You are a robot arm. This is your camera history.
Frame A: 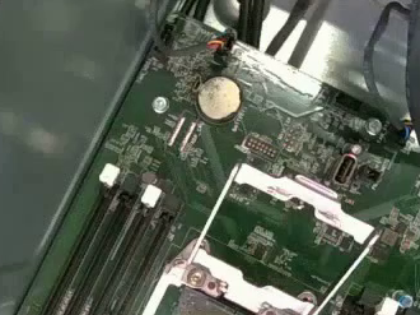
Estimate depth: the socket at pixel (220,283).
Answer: 0.229 meters
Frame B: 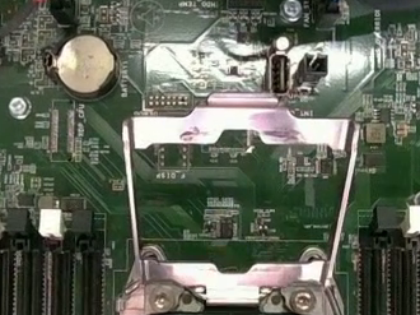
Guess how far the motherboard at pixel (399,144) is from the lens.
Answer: 0.177 meters
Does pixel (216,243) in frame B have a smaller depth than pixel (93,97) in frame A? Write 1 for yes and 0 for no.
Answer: 1
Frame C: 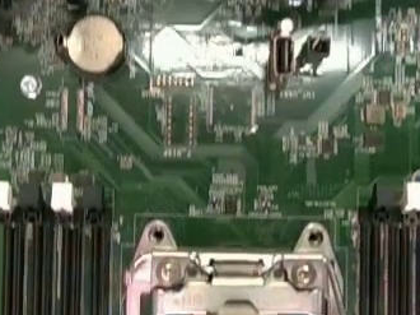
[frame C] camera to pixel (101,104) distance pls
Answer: 0.182 meters
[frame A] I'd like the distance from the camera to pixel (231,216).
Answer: 0.236 meters
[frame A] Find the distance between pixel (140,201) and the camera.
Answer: 0.236 meters
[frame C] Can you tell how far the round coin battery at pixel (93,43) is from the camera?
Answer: 0.179 meters
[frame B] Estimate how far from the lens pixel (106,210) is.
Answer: 0.172 meters
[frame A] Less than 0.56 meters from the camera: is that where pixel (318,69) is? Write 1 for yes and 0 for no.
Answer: 1
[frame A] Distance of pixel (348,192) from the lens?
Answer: 0.238 meters
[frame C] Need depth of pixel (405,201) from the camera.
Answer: 0.163 meters
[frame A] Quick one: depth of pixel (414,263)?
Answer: 0.234 meters
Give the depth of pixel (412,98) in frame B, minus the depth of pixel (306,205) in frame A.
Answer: -0.058 meters
